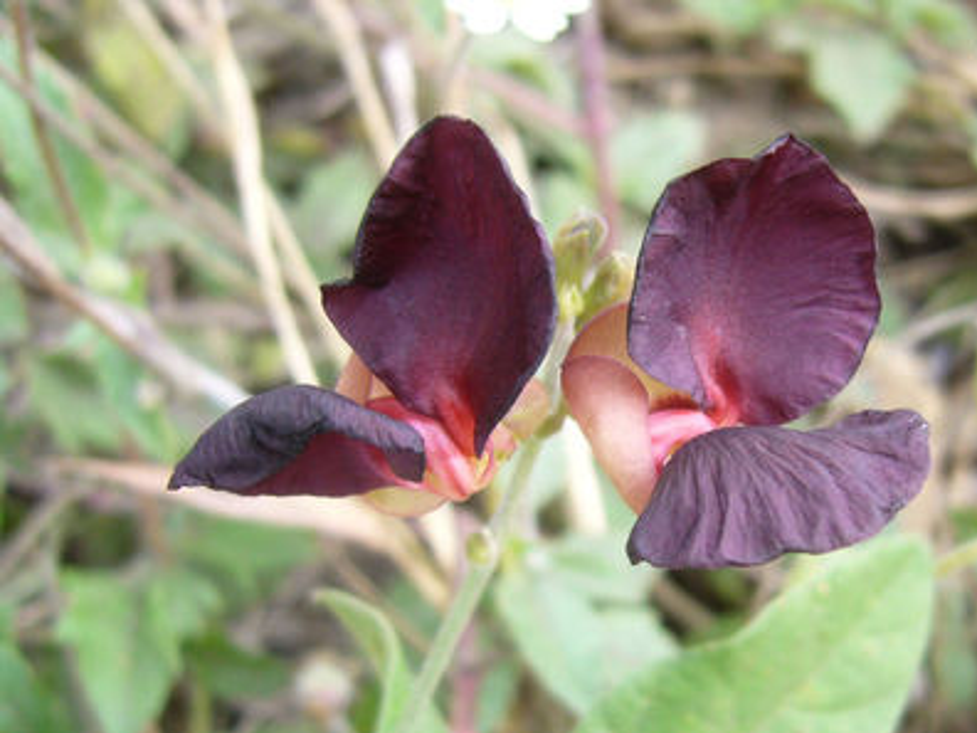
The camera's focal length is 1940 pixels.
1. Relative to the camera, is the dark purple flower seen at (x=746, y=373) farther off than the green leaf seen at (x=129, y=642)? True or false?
false
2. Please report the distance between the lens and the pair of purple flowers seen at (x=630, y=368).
12.2 centimetres
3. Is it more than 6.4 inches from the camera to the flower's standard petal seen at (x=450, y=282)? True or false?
false
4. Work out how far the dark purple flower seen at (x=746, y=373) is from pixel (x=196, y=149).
12.4 centimetres
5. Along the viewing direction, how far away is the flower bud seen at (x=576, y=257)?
12.3 centimetres
